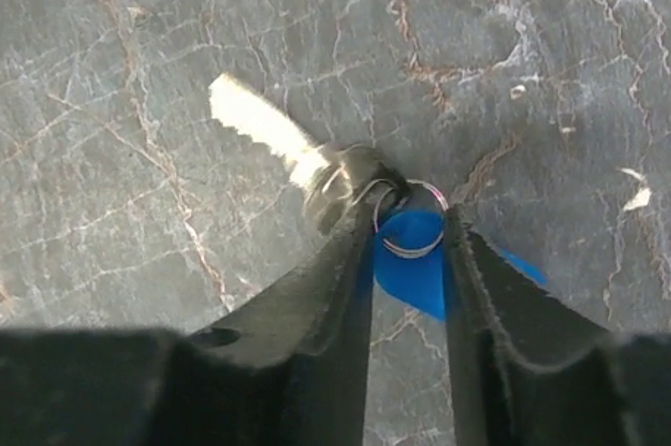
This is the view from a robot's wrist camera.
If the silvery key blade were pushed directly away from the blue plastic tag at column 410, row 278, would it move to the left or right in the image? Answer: Left
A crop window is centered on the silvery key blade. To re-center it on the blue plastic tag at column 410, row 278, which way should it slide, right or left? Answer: Right
